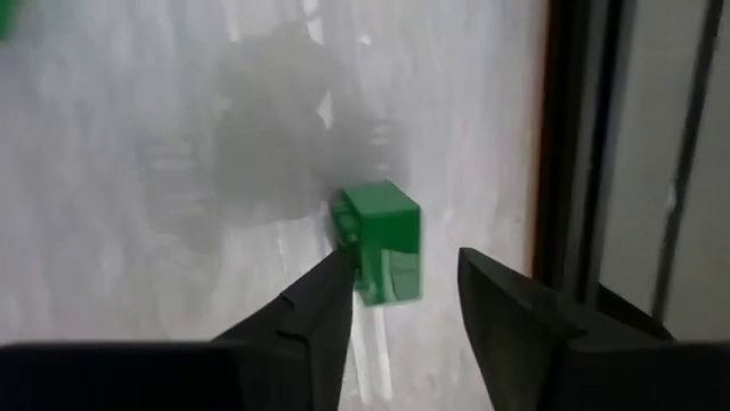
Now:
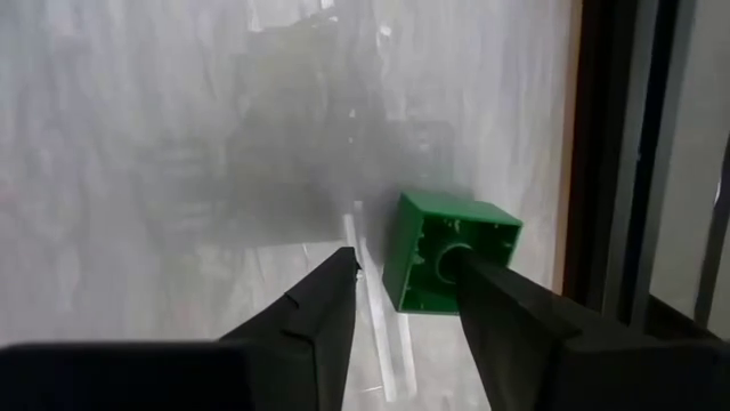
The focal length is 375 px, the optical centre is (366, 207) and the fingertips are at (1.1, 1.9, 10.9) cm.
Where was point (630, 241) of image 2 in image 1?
[584, 240]
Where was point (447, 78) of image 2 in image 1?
[422, 87]
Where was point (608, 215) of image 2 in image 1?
[567, 217]
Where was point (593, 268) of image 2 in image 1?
[556, 263]
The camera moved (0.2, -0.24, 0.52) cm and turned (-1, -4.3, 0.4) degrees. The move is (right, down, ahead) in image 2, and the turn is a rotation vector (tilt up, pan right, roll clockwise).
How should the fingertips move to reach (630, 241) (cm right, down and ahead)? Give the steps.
Match in image 1: (584, 240)
Lens distortion: small
Corrected for the turn = (584, 240) rotated by (1, 4.3, -0.4) degrees = (623, 233)
Parallax in y = 233 - 241 = -8 px, too small to triangulate
Depth: about 13.4 cm
Right of the camera: about 9.6 cm
Down from the camera: about 1.2 cm
Offset = (right, down, depth) - fingertips = (9.6, 1.2, 13.4) - (1.1, 1.9, 10.9) = (8.5, -0.7, 2.5) cm
Between the fingers? no
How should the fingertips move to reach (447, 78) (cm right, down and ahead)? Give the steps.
Match in image 1: (422, 87)
Lens distortion: small
Corrected for the turn = (422, 87) rotated by (1, 4.3, -0.4) degrees = (451, 77)
Parallax in x = 451 - 447 = 4 px, too small to triangulate
Depth: about 11.8 cm
Right of the camera = (x - centre x) * depth / focal length = (447 - 366) * 11.8 / 375 = 2.5 cm
Down from the camera = (y - centre y) * depth / focal length = (78 - 207) * 11.8 / 375 = -4.1 cm
Offset = (right, down, depth) - fingertips = (2.5, -4.1, 11.8) - (1.1, 1.9, 10.9) = (1.4, -6.0, 0.9) cm
Between the fingers? no
